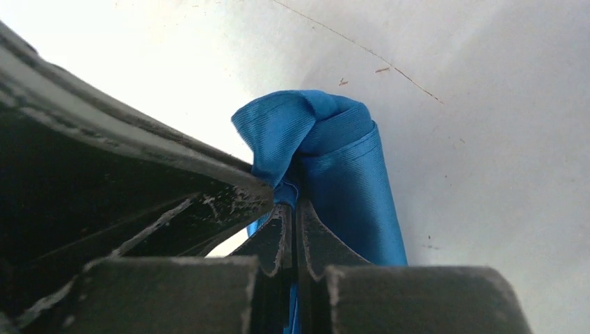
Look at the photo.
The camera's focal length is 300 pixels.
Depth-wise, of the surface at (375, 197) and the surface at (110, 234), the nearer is the surface at (110, 234).
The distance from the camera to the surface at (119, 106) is 8.1 cm.
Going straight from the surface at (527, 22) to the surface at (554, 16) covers 0.8 cm.
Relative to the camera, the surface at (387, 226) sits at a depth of 12.8 cm.
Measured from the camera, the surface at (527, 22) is 11.5 cm away.
